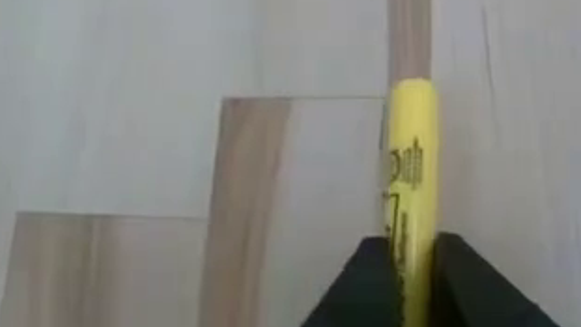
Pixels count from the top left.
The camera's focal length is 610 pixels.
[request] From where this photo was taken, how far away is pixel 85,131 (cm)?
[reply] It's 11.5cm away.
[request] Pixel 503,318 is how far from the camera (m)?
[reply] Estimated at 0.071m.
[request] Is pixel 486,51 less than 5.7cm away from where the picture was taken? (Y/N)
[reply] N.
